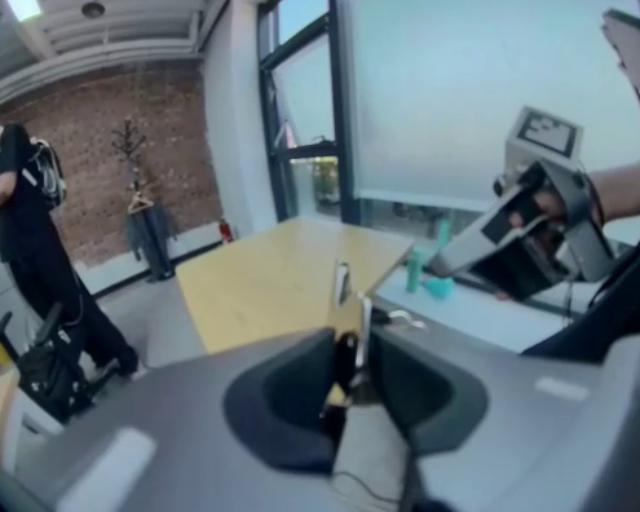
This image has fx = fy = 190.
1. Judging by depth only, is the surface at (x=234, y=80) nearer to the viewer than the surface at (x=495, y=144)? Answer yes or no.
No
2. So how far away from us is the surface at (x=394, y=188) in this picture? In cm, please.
97.5 centimetres
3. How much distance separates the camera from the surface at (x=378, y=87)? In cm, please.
76.9 centimetres
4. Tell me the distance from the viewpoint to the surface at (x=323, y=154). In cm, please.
120.2 centimetres
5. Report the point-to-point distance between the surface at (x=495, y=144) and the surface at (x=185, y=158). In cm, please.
295.6 centimetres
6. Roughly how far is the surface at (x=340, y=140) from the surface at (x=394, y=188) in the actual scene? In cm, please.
41.6 centimetres
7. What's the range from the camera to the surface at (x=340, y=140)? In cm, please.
98.2 centimetres
